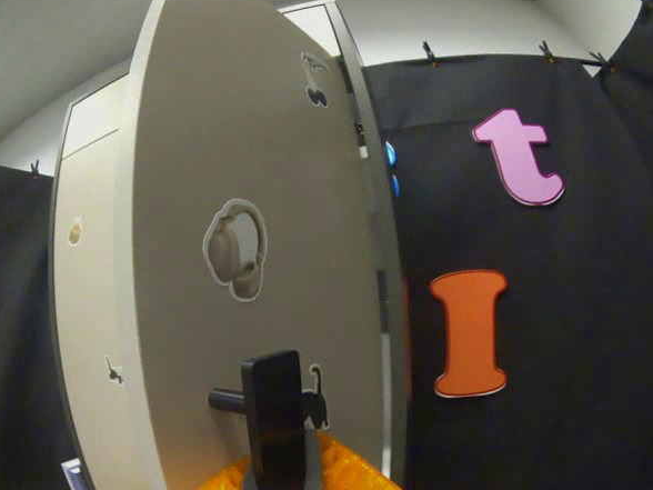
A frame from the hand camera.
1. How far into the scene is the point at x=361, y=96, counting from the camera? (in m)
0.363 m
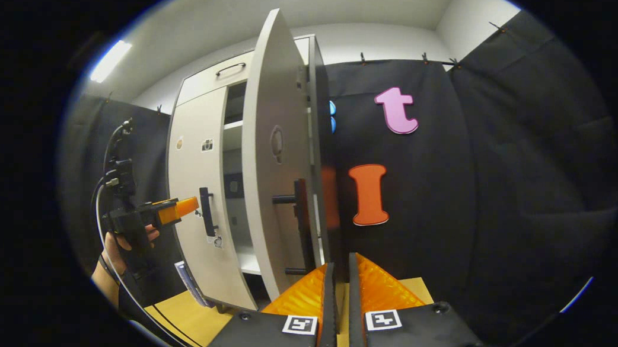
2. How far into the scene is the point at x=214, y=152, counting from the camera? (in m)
0.476 m
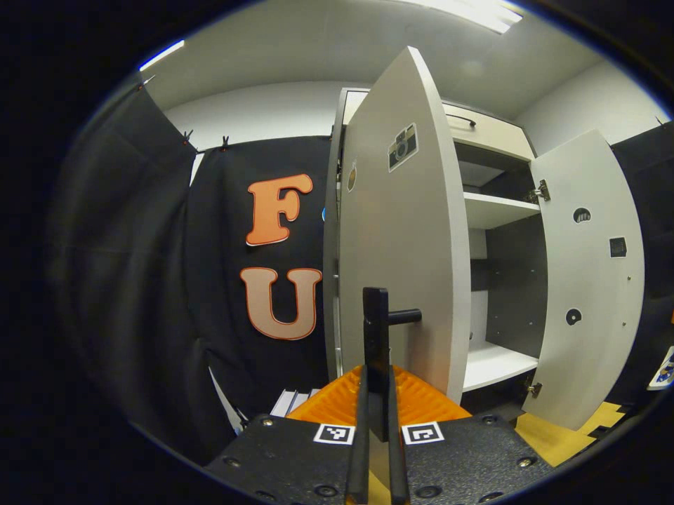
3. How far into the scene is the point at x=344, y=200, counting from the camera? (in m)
0.339 m
